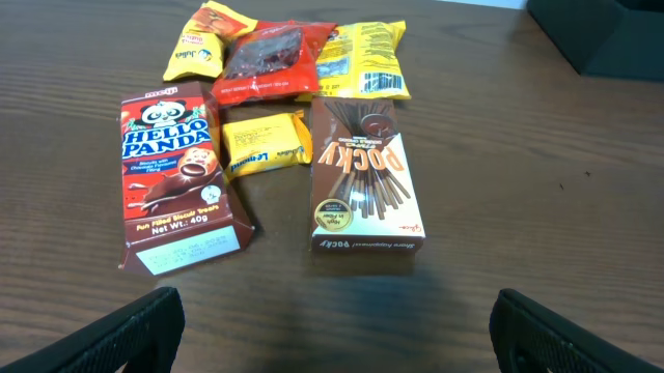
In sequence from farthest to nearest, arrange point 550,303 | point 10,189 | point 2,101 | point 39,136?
point 2,101
point 39,136
point 10,189
point 550,303

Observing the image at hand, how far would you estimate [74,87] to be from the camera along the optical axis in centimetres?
32.6

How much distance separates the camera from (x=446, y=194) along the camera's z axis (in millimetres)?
280

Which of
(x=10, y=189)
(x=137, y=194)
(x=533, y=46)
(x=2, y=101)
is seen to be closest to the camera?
(x=137, y=194)

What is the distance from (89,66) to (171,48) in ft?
0.278

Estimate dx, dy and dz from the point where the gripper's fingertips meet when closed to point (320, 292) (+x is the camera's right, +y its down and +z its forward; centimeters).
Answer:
(-0.9, 3.5, 12.3)

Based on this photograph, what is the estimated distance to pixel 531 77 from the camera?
413 mm

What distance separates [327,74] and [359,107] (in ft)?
0.214

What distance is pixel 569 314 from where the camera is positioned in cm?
22.2

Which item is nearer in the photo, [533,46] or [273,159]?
[273,159]

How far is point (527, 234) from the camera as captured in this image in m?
0.261

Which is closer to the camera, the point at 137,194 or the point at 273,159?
the point at 137,194

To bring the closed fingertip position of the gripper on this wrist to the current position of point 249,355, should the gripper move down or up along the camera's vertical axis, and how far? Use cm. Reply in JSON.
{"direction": "down", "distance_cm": 6.3}

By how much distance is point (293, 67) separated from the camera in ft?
1.003

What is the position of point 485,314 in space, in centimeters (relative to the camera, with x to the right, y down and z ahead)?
(9.8, 8.3, 21.8)

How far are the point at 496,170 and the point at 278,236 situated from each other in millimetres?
202

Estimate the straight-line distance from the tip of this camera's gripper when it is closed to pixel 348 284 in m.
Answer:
0.132

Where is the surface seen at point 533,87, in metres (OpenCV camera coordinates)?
(0.236, -0.118, 0.397)

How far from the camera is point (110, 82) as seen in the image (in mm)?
335

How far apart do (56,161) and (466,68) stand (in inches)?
16.85

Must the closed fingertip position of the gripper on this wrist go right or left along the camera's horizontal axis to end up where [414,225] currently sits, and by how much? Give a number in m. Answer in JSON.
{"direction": "right", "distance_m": 0.054}

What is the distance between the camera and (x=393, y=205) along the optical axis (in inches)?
9.11

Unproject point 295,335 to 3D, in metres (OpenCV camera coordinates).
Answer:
(-0.024, 0.089, 0.200)

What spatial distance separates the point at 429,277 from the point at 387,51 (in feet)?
0.772

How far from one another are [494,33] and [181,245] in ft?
1.629

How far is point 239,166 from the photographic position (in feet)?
0.845

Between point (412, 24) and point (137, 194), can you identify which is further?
point (412, 24)
